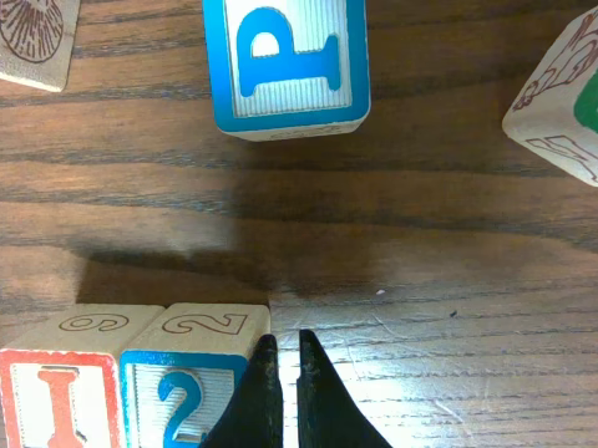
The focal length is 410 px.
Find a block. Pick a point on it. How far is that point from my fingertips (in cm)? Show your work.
Where the fingertips would meet: at (276, 370), depth ≈ 9.5 cm
Block: at (285, 44), depth ≈ 7.4 cm
Ahead = object depth - fingertip depth = 7.4 - 9.5 = -2.1 cm
Right of the fingertips ≈ 0.2 cm
Down from the fingertips ≈ -6.8 cm
Straight-line distance = sqrt(ahead^2 + right^2 + down^2) = sqrt((-2.1)^2 + 0.2^2 + (-6.8)^2) = 7.1 cm
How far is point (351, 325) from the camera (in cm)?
11.2
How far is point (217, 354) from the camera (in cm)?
8.5
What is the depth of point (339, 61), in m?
0.073
